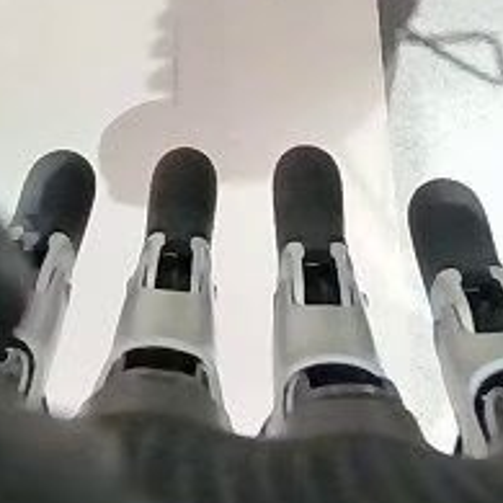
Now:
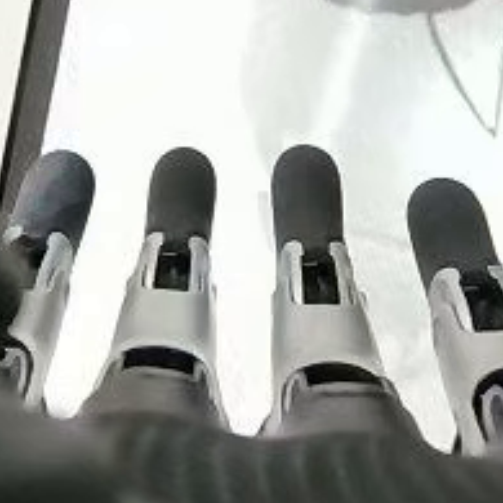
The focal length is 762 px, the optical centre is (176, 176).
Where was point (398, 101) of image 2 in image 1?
out of view
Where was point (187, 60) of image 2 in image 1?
out of view
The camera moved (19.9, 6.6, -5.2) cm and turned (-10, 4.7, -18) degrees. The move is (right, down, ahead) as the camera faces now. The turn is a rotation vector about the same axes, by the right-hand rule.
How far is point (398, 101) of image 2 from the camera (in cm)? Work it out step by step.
Same point in image 1: out of view, so can't triangulate
Estimated depth: about 52.9 cm
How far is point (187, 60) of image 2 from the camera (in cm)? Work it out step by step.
Same point in image 1: out of view, so can't triangulate
Estimated depth: about 58.0 cm
